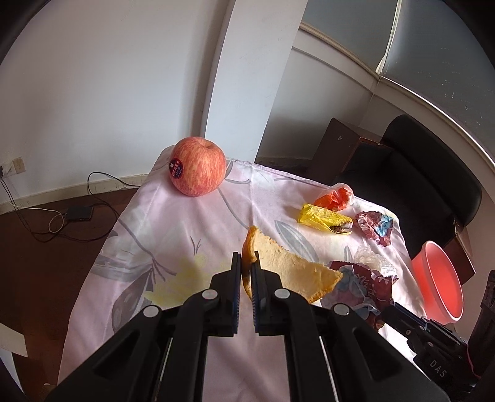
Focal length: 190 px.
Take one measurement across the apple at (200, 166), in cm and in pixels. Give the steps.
Actual size ~ 7.9 cm
Opposite edges: (168, 166), (227, 166)
Size in the image = 227 - 168 = 59 px
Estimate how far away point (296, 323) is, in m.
0.06
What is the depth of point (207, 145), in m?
0.25
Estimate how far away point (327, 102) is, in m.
1.06
